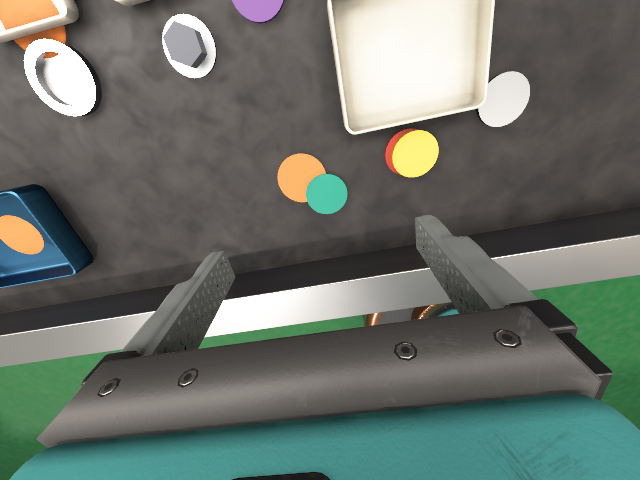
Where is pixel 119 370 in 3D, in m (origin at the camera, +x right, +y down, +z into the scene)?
(-0.052, 0.034, 0.067)

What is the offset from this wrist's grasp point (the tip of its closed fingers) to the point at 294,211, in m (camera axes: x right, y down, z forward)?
(-0.033, -0.043, 0.187)

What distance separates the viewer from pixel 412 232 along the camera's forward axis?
35.3cm

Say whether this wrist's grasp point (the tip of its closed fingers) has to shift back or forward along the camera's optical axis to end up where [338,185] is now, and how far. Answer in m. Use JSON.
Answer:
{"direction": "forward", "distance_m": 0.166}

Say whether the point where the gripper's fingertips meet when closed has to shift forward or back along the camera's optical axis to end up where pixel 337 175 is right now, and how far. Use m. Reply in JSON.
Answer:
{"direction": "forward", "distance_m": 0.165}

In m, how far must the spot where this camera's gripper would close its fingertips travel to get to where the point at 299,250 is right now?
0.217

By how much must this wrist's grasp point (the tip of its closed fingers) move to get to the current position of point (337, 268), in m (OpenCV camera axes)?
(0.024, 0.033, 0.192)

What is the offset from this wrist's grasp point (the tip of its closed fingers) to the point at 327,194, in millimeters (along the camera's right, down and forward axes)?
(10, -62, 171)

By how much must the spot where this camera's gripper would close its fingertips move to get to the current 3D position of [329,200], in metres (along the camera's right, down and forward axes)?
(0.012, -0.055, 0.175)

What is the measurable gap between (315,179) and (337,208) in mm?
47

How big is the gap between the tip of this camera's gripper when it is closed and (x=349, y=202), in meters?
0.193

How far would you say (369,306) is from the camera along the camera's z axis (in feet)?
1.102

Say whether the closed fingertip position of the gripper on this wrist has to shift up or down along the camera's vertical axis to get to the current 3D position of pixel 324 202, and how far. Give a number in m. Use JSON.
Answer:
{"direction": "up", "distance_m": 0.053}

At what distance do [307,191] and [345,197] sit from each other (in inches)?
1.90

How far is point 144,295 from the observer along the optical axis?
384 mm

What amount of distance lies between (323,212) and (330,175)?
4.9 centimetres

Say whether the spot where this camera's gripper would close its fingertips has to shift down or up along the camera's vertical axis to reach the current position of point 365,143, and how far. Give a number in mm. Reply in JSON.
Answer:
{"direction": "up", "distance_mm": 117}

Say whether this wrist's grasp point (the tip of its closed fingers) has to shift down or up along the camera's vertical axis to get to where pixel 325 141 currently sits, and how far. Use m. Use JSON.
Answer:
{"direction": "up", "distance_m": 0.120}

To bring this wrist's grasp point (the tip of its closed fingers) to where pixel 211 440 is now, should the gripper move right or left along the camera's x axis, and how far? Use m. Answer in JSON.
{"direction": "left", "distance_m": 0.019}

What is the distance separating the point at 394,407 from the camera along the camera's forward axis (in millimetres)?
47
